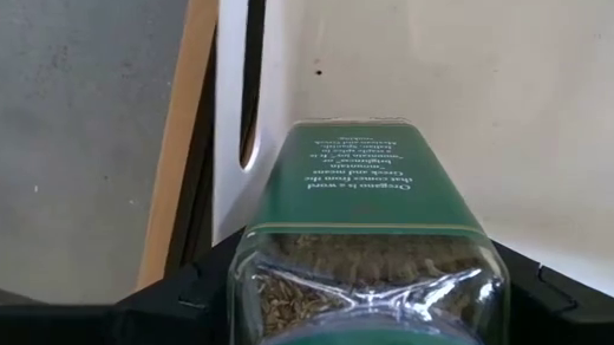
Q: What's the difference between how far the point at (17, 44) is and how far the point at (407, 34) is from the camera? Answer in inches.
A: 26.9 inches
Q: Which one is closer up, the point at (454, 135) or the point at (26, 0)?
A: the point at (454, 135)
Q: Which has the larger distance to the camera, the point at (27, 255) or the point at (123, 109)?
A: the point at (27, 255)
